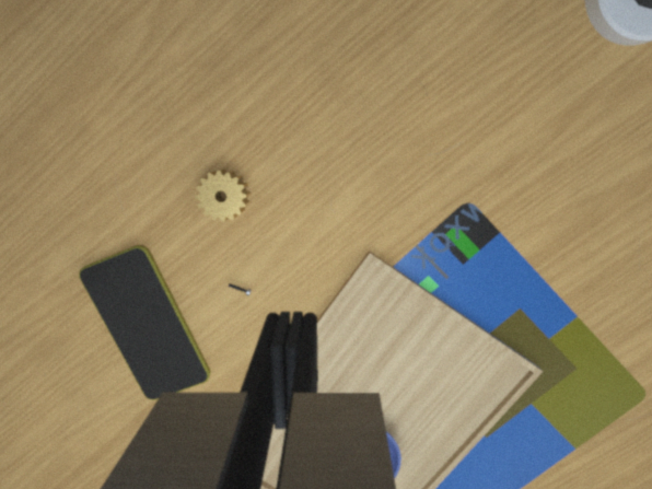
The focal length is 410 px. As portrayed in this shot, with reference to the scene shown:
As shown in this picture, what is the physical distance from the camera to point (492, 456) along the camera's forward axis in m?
0.464

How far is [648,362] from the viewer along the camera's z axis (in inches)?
17.03

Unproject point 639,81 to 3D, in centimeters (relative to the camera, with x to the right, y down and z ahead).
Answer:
(27.9, -14.5, 36.7)

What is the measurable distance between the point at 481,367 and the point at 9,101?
1.740 ft

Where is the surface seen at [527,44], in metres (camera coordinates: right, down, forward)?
(0.178, -0.176, 0.361)

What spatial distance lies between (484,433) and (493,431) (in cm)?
1.9

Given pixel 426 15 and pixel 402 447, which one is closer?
pixel 426 15

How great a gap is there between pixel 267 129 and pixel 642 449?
527mm

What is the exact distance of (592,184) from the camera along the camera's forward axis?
389mm

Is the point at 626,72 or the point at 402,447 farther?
the point at 402,447

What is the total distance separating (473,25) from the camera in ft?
1.176

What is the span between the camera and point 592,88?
0.369 metres

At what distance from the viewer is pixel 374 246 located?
1.340 feet

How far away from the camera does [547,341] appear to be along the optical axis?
42.9 cm

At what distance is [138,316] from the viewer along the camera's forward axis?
423mm

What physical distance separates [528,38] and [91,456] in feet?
2.055
